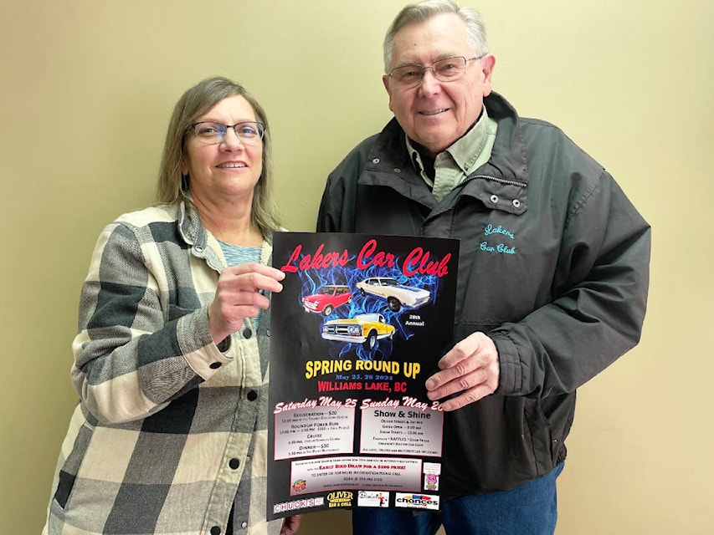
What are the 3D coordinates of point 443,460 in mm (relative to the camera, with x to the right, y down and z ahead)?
(191, 428, 1274)

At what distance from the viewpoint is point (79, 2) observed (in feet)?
5.47

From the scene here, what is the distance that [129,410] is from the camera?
45.8 inches

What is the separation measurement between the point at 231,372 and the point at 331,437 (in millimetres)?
277

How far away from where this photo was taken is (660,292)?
1.82 m

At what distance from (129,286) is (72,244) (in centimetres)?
61

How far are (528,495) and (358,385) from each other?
1.82ft

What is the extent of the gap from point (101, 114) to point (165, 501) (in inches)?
44.2

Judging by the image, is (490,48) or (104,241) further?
(490,48)

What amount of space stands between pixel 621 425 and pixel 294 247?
4.28 ft

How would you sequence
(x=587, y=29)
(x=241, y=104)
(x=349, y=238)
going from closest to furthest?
(x=349, y=238) → (x=241, y=104) → (x=587, y=29)

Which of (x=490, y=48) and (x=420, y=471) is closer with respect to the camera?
(x=420, y=471)

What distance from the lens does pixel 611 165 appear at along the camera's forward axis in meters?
1.80

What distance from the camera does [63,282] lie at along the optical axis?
5.66 feet

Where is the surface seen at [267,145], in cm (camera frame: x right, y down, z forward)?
(-25, -34, 159)

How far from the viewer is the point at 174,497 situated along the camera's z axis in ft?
4.18

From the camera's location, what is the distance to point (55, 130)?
1685mm

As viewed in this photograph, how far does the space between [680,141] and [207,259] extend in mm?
1472

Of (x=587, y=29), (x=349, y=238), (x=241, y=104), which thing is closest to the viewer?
(x=349, y=238)

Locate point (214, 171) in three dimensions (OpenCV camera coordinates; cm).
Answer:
(-36, -24, 142)

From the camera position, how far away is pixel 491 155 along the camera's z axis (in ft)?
4.62

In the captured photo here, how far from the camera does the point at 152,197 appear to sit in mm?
1755

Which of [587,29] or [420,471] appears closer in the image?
[420,471]
